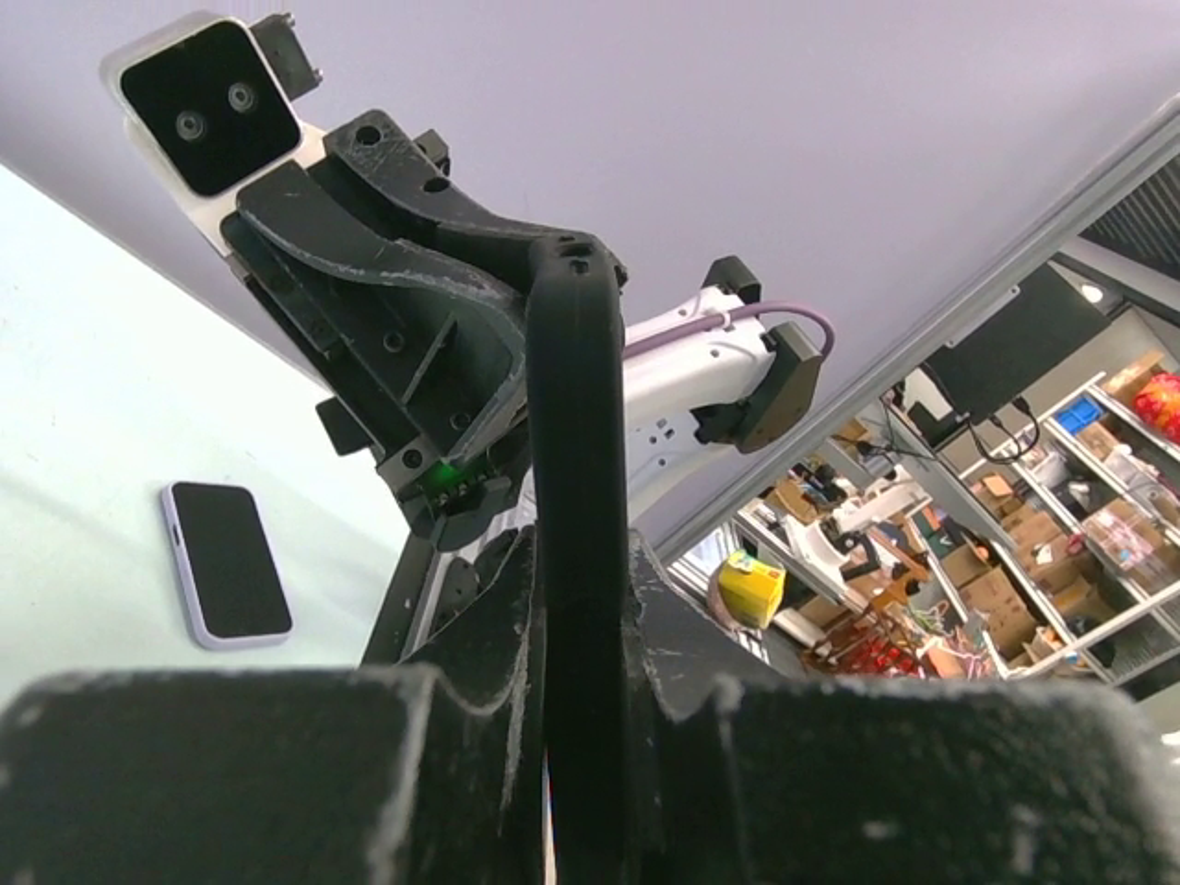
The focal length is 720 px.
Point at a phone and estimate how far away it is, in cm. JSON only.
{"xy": [235, 600], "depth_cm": 55.5}
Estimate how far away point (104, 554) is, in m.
0.515
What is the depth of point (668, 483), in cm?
56.2
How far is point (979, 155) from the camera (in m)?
0.789
